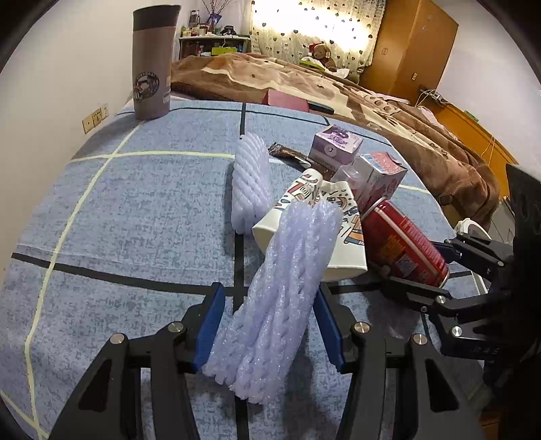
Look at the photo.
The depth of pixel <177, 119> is 26 cm.
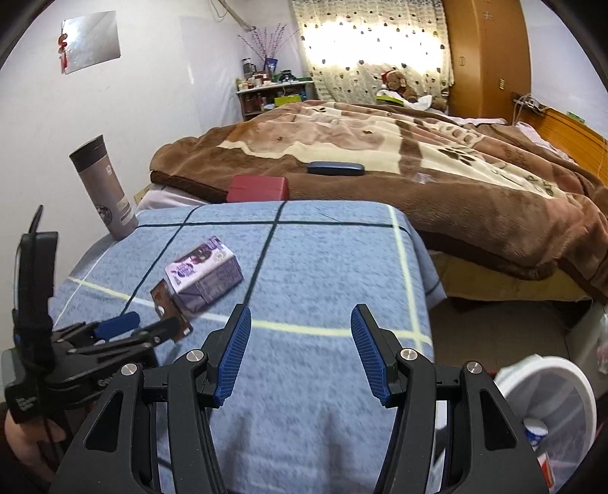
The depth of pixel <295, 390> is 15 cm.
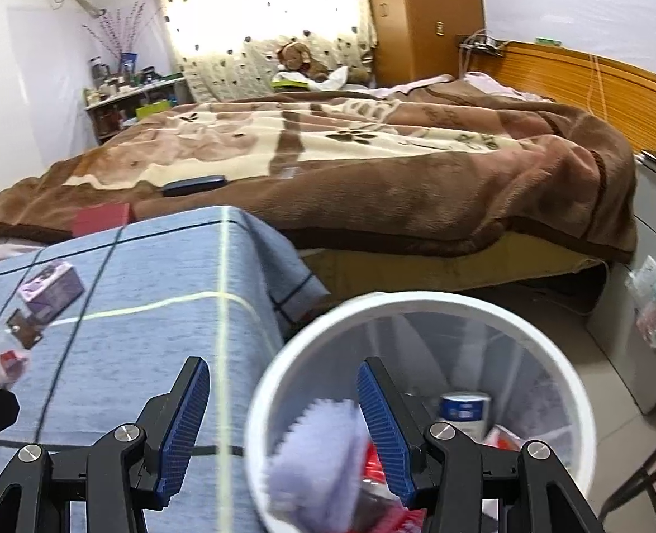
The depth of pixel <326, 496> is 17 cm.
